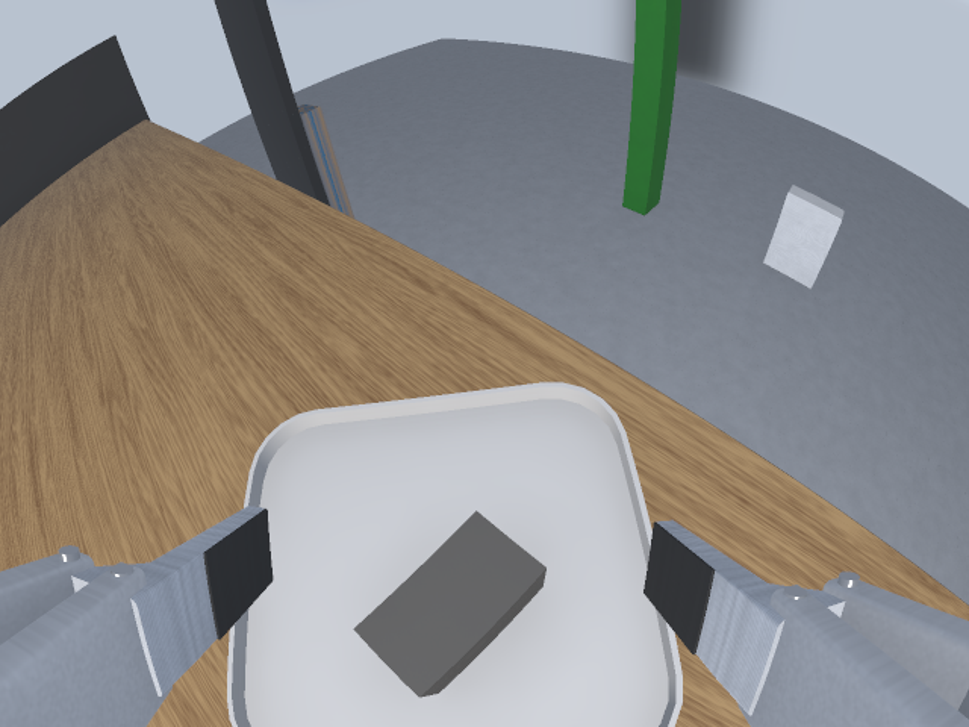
closer to fingertips, the block at x=453, y=606 vs the spot at x=386, y=491	the block at x=453, y=606
closer to fingertips, the tray at x=398, y=508 vs the spot at x=409, y=299	the tray at x=398, y=508
L/R offset from the gripper to the spot at x=206, y=677	left by 0.122 m
Cam-frame end effector up/down to face the spot at x=206, y=677	down
the spot at x=206, y=677 ahead of fingertips along the gripper's axis	0.045 m
